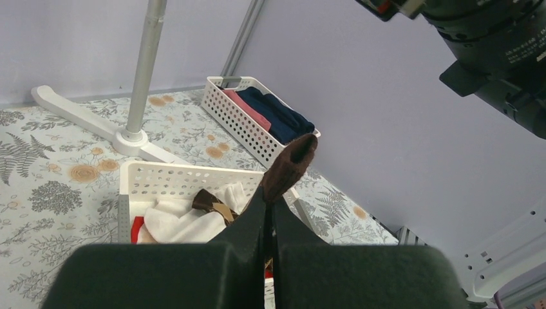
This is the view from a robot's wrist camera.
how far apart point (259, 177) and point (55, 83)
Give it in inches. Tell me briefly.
approx 17.0 inches
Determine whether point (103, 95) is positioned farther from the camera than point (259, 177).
Yep.
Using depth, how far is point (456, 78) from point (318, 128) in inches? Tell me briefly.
About 25.0 inches, straight-line.
